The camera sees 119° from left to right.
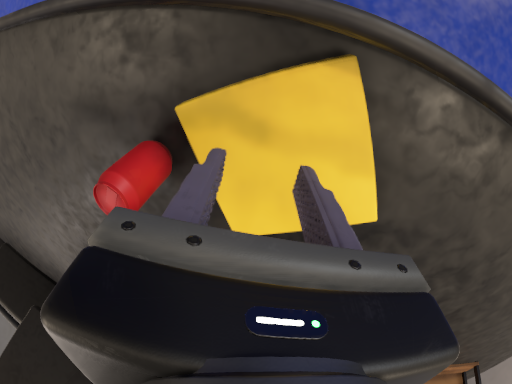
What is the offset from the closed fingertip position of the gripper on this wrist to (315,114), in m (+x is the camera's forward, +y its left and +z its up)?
(0.022, -0.049, 0.053)

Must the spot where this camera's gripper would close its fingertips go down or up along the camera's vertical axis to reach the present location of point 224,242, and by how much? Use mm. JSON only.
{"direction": "down", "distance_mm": 30}

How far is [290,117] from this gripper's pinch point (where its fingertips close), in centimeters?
6.5

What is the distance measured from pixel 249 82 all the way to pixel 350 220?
0.594 feet

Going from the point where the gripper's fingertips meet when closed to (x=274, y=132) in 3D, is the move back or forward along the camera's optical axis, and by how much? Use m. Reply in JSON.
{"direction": "forward", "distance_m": 0.040}

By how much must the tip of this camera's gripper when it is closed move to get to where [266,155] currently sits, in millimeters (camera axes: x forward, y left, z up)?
(56, -7, 21)

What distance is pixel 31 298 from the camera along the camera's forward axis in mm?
728

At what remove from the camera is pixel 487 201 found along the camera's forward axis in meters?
0.224

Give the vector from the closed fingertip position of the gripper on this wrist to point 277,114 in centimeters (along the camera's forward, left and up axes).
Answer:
(2.9, -1.6, 5.4)

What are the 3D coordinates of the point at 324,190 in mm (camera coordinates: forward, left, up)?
(146, -42, 1)

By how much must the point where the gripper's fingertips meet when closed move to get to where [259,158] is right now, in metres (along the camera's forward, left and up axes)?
(0.060, 0.000, 0.018)

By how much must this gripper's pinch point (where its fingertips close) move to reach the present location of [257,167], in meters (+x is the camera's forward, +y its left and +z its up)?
(0.066, 0.002, 0.010)

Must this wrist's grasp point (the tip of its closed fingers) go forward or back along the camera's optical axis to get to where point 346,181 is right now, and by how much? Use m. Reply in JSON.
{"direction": "forward", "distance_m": 0.052}

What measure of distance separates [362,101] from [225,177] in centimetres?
16.0

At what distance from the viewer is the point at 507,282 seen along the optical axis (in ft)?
0.951

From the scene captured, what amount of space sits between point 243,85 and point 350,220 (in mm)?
182

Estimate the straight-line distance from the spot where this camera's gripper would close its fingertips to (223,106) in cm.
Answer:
8.1

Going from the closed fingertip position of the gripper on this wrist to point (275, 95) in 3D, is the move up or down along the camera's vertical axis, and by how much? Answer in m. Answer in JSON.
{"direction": "up", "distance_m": 0.069}

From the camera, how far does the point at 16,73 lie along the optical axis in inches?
10.26

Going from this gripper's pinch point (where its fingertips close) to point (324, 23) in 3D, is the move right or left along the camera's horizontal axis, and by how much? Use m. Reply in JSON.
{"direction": "right", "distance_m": 0.043}
